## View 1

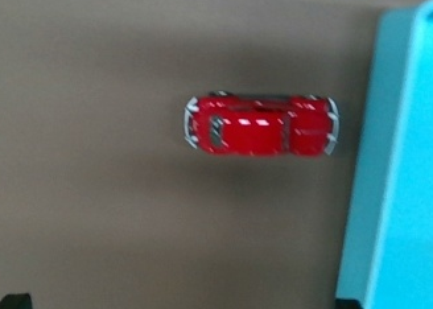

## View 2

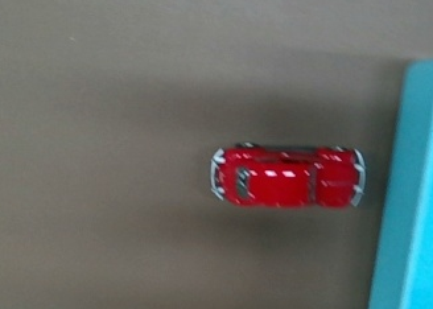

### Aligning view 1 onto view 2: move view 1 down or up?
Down.

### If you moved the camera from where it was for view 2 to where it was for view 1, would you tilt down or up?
Down.

